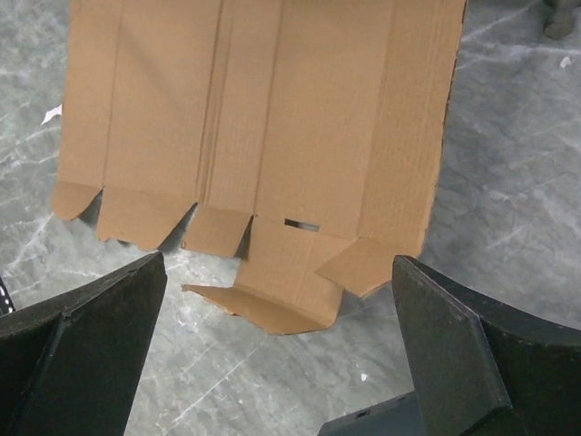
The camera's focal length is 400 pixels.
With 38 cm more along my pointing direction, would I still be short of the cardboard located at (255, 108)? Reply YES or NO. NO
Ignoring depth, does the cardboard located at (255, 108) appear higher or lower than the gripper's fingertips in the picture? higher
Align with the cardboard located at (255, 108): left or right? left
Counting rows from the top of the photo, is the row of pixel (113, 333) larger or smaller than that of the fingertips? larger
